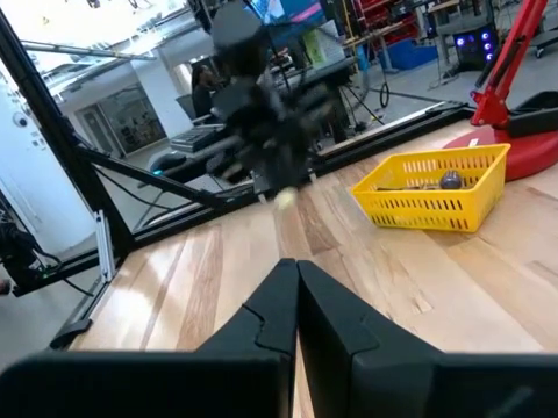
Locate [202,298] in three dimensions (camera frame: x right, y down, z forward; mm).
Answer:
(-101, 119, 494)

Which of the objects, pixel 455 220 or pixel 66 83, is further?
pixel 66 83

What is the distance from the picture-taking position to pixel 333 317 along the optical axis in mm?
70

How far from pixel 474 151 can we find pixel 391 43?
571.9cm

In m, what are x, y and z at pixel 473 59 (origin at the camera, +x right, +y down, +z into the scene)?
(2.377, -1.828, 4.710)

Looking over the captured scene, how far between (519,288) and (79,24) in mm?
5055

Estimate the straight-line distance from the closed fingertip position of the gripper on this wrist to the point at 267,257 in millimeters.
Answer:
429

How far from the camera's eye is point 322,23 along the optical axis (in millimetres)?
990

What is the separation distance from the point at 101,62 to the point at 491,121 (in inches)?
187.73

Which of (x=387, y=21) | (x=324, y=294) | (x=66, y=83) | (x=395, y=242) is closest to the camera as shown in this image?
(x=324, y=294)

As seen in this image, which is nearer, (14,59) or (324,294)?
(324,294)

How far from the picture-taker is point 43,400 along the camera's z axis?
0.03m

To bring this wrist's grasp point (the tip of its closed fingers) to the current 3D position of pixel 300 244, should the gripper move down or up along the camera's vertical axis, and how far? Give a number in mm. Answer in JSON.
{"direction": "down", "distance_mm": 31}

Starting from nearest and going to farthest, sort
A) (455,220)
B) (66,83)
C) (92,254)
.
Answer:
(455,220) < (92,254) < (66,83)

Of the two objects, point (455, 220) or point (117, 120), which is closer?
point (455, 220)

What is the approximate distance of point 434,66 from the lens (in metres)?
5.40

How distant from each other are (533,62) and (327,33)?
4.08 meters

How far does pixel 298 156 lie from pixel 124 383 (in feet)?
1.44

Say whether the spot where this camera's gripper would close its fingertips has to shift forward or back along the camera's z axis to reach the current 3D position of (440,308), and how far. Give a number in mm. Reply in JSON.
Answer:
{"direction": "forward", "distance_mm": 222}

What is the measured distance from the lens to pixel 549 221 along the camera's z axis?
1.250 feet

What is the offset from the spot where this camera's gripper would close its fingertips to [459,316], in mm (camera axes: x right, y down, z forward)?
(144, 70, 207)

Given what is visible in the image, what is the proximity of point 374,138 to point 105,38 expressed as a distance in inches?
178.98

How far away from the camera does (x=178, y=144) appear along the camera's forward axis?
4.658ft

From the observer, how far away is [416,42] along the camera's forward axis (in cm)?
540.7

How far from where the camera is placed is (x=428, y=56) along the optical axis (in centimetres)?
546.5

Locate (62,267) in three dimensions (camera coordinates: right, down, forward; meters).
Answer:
(-0.483, 0.131, 0.811)

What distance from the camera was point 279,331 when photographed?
64 mm
